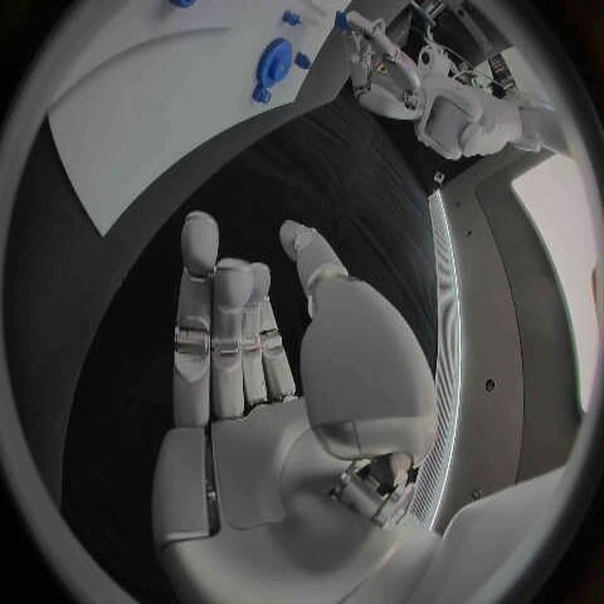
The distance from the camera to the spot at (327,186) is 0.89 m.
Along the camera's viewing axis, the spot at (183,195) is 0.19 m out.
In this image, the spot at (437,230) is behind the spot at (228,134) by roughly 1.55 m.
